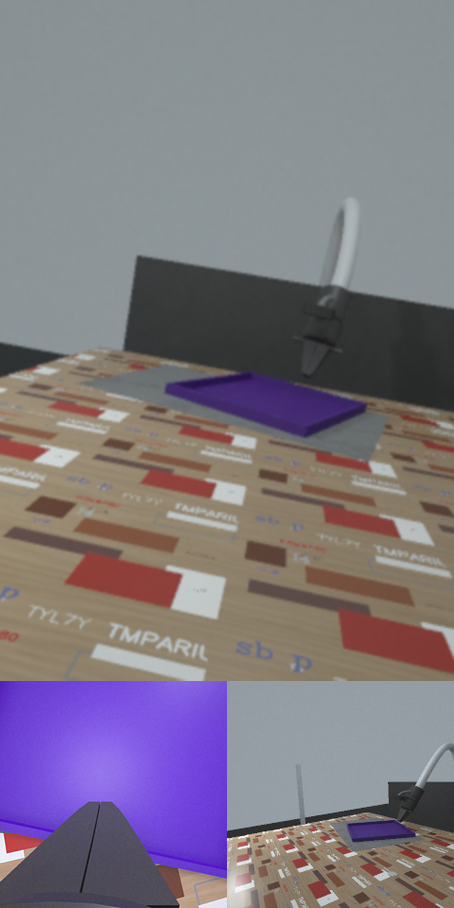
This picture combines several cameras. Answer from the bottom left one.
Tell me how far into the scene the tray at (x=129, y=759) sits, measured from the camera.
0.168 m
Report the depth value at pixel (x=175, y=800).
0.167 m
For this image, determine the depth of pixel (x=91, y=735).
0.167 m
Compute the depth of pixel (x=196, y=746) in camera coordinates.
0.175 m
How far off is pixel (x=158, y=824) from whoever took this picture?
0.163 m
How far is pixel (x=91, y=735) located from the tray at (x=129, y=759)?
0.042 m
